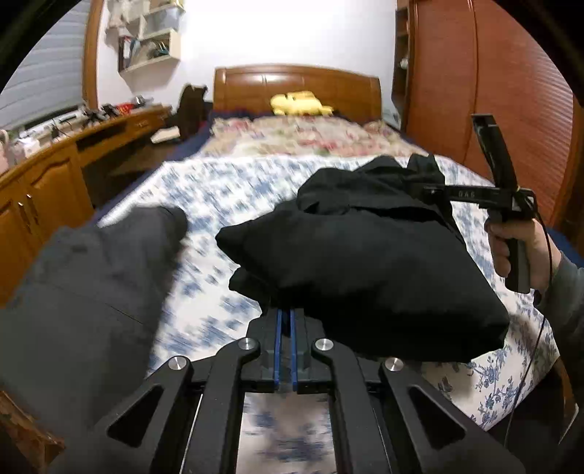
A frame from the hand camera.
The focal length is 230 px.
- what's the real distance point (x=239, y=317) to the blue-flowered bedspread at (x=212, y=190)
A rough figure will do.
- 38 centimetres
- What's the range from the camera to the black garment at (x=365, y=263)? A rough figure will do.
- 11 centimetres
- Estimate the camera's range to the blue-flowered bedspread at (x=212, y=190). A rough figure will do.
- 53 centimetres
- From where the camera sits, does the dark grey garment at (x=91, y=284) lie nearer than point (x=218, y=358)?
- nope
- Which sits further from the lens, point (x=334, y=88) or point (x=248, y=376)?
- point (x=334, y=88)
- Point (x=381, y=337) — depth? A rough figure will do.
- 12 centimetres
